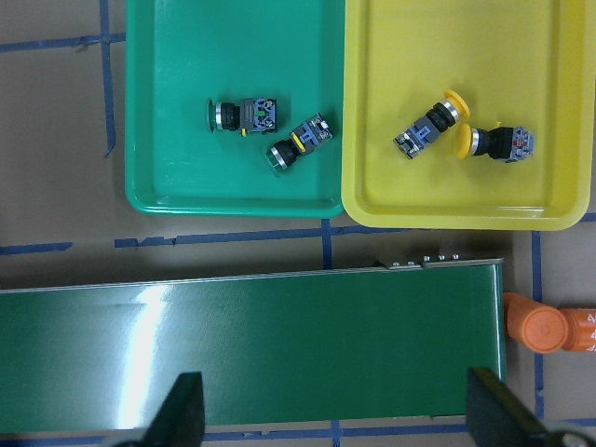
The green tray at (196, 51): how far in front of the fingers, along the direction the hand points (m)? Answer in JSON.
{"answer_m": 0.360}
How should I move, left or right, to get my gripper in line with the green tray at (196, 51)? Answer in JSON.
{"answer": "left"}
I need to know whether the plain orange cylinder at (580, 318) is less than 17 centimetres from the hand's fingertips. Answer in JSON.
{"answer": false}
